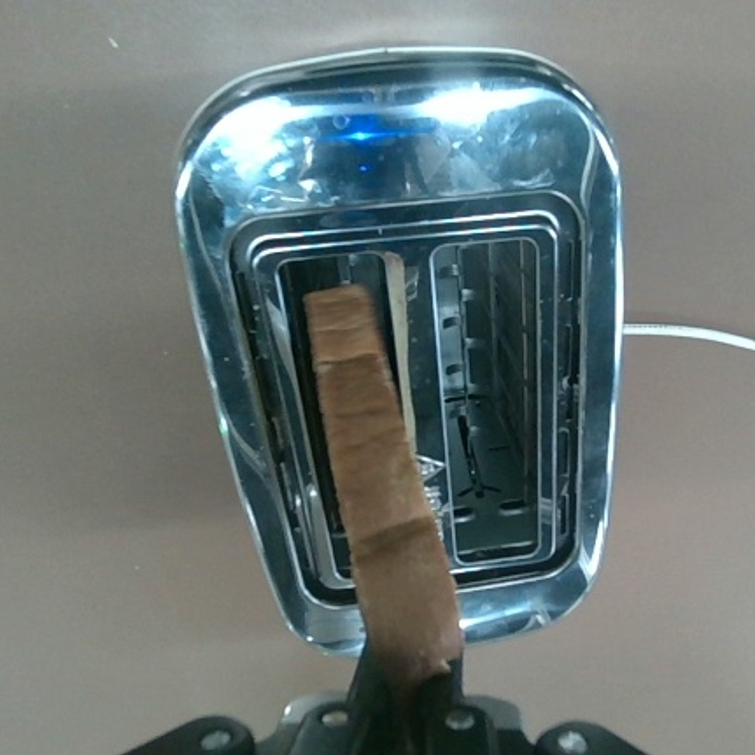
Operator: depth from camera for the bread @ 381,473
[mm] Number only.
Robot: 162
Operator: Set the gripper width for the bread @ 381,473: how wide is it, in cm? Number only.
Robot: 2
